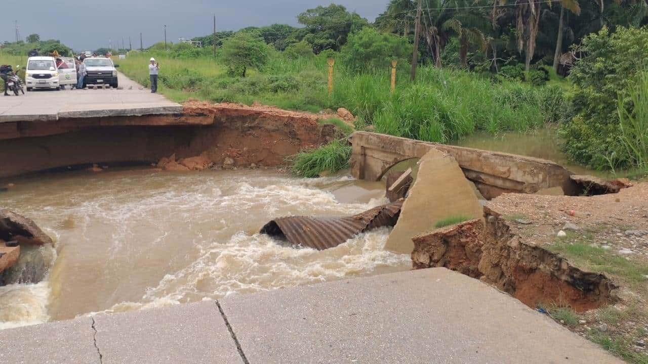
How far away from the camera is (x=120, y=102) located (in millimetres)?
16500

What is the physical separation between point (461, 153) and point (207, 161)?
8866 millimetres

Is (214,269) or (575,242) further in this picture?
(214,269)

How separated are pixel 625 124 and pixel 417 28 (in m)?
11.3

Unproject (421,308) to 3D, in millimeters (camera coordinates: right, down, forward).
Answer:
(653, 850, 3432)

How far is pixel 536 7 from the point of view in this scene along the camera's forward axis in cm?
2966

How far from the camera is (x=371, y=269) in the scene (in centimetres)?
679

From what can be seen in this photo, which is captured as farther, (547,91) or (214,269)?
(547,91)

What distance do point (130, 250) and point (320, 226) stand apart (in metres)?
3.00

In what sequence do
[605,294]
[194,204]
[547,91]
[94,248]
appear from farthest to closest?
[547,91] → [194,204] → [94,248] → [605,294]

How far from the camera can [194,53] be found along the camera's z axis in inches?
1784

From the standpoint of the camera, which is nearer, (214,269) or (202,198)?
(214,269)

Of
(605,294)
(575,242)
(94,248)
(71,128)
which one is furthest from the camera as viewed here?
(71,128)

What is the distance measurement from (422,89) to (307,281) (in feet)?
32.8

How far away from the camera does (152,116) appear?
1493 cm

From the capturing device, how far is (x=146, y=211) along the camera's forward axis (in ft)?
34.3

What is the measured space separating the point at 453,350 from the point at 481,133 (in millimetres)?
12455

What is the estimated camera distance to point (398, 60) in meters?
23.7

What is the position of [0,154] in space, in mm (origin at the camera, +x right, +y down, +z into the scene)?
(-8804, -737, 13930)

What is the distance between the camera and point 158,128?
636 inches

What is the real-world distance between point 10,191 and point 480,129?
41.3ft

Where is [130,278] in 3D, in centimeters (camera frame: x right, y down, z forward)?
(-262, 131, 693)

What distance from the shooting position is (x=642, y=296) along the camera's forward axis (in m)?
3.33
